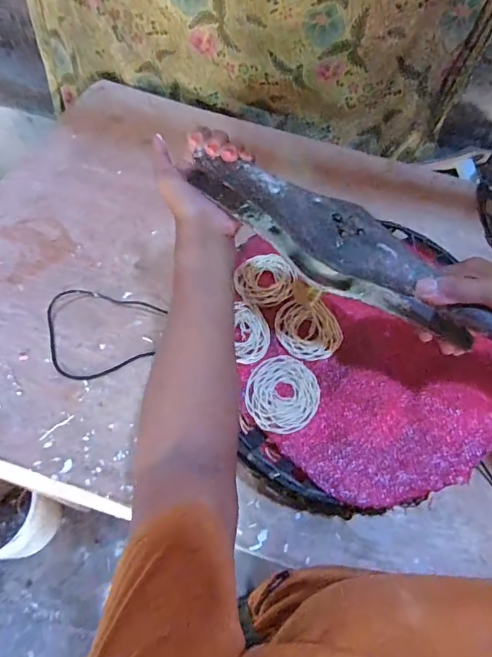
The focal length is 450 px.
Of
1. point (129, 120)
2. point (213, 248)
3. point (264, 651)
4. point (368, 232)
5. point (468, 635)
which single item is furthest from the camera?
point (129, 120)

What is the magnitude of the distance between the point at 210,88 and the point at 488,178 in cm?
55.6

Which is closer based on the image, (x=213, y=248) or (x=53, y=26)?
(x=213, y=248)

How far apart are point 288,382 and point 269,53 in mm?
593

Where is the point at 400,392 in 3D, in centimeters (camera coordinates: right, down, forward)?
(16.6, 6.5, 47.1)

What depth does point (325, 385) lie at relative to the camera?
18.92 inches

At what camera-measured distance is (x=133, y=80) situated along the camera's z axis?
0.849 m

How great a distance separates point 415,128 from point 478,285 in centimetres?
57.4

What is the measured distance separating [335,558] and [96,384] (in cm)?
33.7

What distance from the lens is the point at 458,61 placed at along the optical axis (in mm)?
673

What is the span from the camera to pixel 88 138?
749 millimetres

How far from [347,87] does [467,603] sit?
0.759m

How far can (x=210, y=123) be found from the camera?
0.795m

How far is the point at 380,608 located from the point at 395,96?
743 mm

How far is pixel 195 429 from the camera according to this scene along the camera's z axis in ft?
1.214

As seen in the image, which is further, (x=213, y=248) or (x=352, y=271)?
(x=213, y=248)

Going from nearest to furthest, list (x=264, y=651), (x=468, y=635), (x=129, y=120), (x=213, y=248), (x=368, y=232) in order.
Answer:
1. (x=264, y=651)
2. (x=468, y=635)
3. (x=368, y=232)
4. (x=213, y=248)
5. (x=129, y=120)

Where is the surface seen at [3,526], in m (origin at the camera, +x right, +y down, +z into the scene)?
(-0.690, 0.558, 1.365)

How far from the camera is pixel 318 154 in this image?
0.745 m

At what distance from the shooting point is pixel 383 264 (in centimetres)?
36.4

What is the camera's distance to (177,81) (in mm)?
860

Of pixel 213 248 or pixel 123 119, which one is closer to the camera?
pixel 213 248

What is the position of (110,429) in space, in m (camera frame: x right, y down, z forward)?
(-0.157, 0.114, 0.543)
